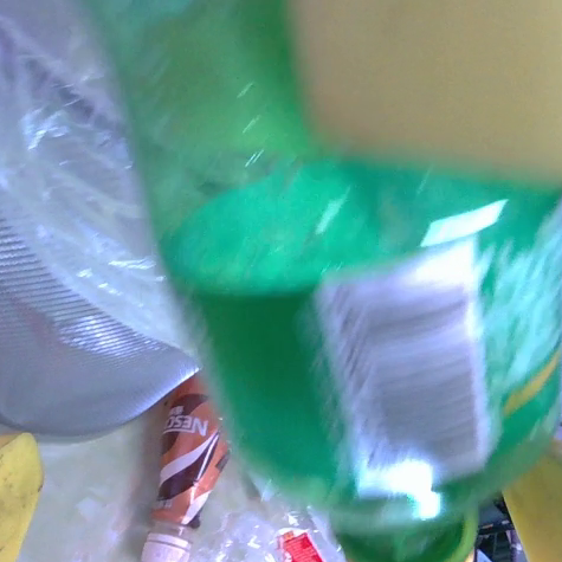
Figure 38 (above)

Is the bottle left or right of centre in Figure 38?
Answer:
Left.
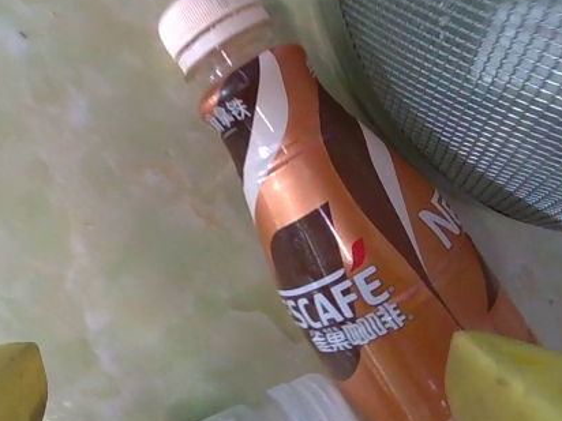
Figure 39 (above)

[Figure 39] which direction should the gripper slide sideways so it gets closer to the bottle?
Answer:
Right.
